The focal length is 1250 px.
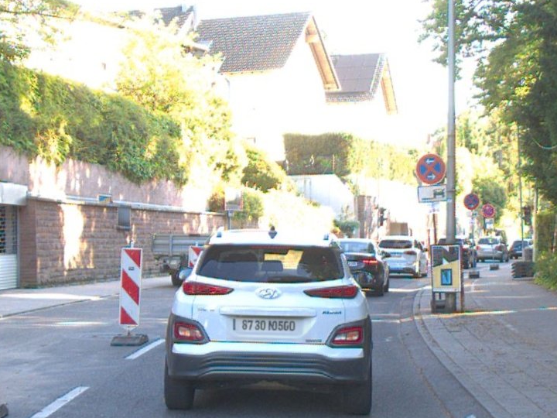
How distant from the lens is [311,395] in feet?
34.4

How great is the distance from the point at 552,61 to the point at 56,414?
16.7 m

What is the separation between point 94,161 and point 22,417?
3008 cm

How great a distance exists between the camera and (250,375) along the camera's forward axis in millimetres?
10083

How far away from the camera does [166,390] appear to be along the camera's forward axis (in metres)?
12.6

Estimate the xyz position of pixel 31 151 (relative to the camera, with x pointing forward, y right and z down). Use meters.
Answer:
(34.47, -6.82, -1.52)

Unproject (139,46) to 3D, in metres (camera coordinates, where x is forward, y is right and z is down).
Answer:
(52.06, -5.78, -6.46)

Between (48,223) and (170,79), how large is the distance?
58.8 ft

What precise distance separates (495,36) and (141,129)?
13.0 m

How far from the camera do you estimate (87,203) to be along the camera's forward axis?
38.0 meters

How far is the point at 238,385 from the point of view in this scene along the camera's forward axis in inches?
397

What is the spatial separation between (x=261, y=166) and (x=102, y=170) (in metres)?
35.1

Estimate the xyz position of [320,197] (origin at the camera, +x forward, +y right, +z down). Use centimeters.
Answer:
(7705, 260, -67)

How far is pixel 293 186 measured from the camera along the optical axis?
2970 inches

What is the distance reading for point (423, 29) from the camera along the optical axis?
42513 mm

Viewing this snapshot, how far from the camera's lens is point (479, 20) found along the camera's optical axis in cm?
4329

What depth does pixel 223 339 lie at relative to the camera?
10.1m

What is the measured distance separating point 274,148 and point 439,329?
197 ft
